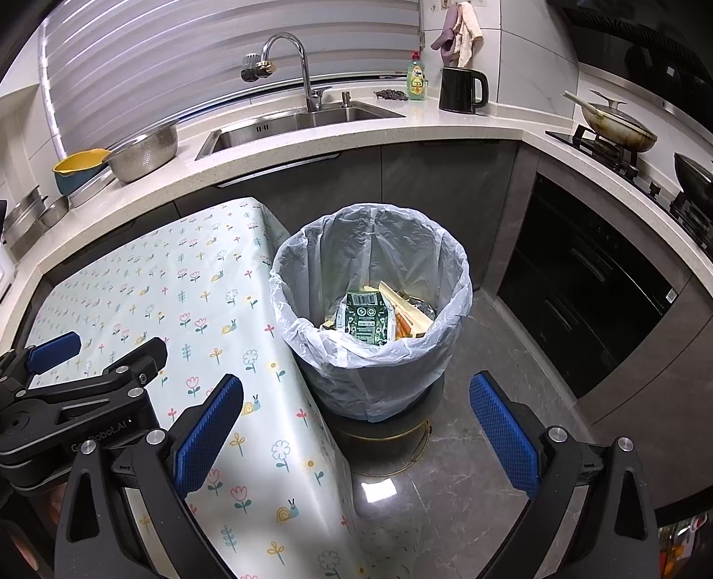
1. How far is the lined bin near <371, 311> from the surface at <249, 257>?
17.9 cm
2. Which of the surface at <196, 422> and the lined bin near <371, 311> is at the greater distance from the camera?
the lined bin near <371, 311>
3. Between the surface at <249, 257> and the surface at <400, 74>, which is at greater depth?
the surface at <400, 74>
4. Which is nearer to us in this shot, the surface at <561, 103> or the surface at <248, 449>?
the surface at <248, 449>
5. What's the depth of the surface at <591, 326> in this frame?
67.0 cm
